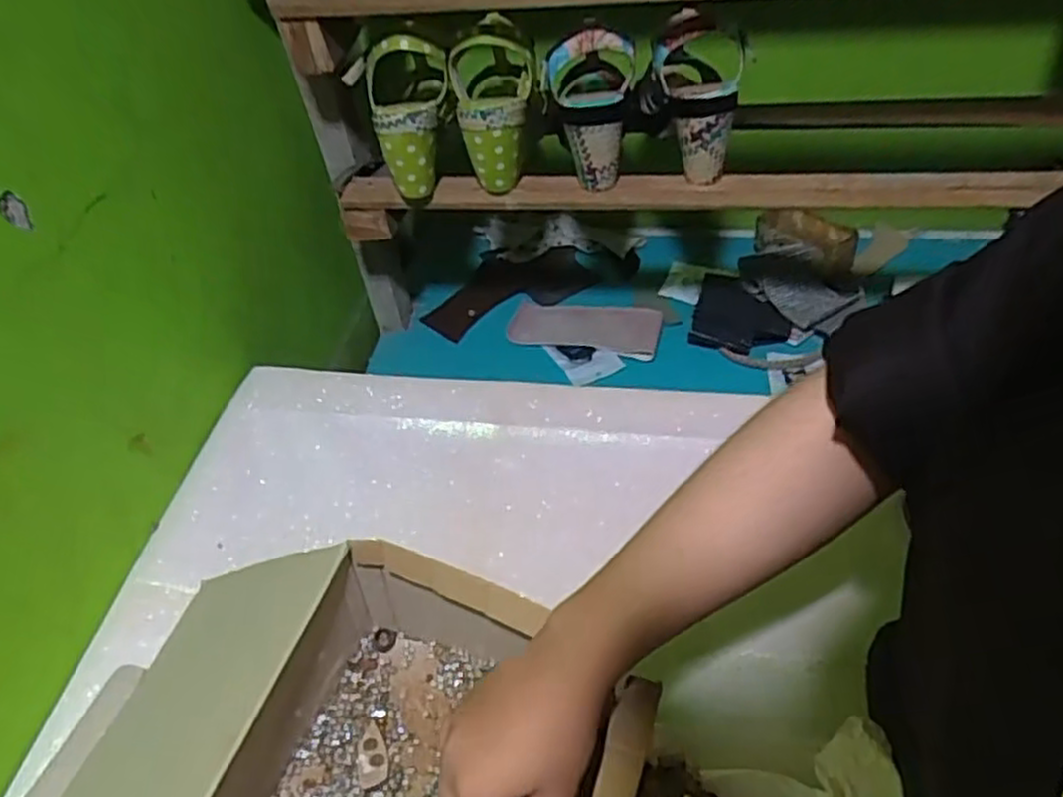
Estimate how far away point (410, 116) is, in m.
0.687
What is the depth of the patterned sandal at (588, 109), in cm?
69.8
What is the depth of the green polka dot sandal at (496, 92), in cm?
71.1
